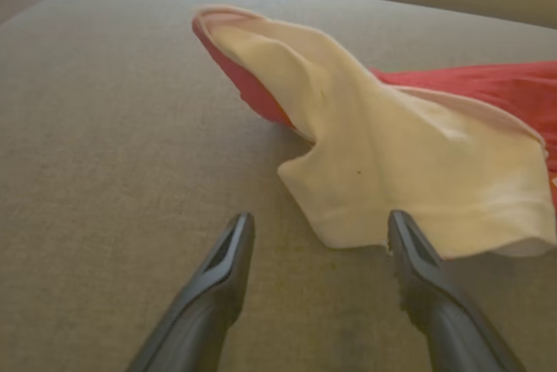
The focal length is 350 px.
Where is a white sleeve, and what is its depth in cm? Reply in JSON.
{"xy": [403, 163], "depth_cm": 11.8}
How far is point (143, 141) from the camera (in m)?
0.169
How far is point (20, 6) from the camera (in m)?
1.016
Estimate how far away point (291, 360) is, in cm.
11.9
